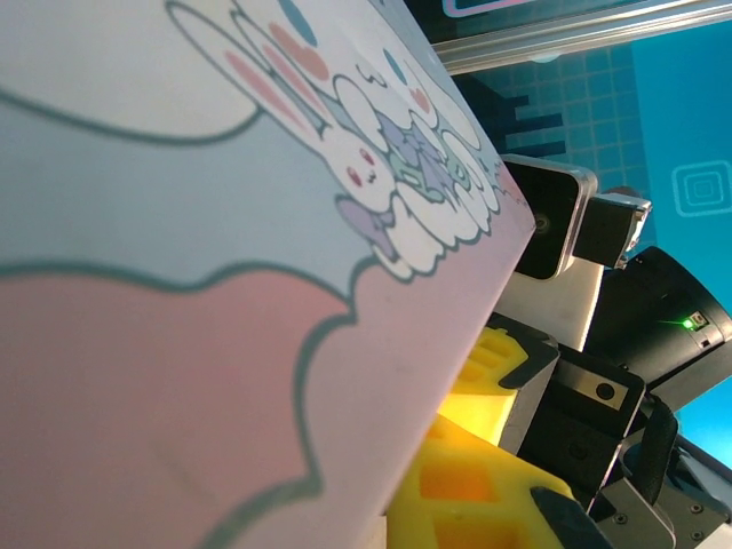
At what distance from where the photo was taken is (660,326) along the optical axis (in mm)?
208

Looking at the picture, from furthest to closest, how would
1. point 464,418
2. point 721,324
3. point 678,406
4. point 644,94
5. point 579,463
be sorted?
point 644,94 > point 678,406 > point 721,324 > point 579,463 > point 464,418

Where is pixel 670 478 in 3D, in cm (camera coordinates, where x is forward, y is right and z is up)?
(23.7, 16.4, -11.0)

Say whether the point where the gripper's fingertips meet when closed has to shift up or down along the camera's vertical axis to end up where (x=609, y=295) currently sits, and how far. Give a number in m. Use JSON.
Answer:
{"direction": "up", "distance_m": 0.023}

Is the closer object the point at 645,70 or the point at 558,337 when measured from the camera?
the point at 558,337

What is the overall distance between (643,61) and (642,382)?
0.683m

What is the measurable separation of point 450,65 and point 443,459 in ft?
2.407

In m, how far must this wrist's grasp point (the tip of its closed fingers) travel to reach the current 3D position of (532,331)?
0.090

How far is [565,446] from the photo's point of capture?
0.530ft

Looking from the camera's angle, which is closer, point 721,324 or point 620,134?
point 721,324

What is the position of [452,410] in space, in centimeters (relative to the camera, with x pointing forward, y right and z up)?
(11.2, 2.2, -3.4)

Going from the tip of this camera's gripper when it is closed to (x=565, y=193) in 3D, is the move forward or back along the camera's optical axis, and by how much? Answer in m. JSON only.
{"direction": "forward", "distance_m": 0.068}

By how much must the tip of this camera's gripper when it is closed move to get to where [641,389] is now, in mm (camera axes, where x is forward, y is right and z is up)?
(66, 98, -7)

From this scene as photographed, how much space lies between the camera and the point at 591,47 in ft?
2.187

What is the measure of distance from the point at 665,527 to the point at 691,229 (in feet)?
1.829

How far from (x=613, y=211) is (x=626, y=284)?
77mm

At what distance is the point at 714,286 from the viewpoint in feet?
2.029

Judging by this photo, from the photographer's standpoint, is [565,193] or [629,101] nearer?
[565,193]

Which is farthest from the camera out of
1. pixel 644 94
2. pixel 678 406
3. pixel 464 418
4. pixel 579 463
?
pixel 644 94

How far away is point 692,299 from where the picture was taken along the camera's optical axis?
0.203 m

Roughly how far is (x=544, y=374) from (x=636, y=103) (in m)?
0.683

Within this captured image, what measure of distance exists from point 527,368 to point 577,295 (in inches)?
2.21

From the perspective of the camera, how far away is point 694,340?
206 millimetres

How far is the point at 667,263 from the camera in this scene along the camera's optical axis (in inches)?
8.36

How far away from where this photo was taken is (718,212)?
62.1 cm

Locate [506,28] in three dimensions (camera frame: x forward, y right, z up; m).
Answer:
(0.669, 0.212, 0.372)

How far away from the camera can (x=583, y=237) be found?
165mm
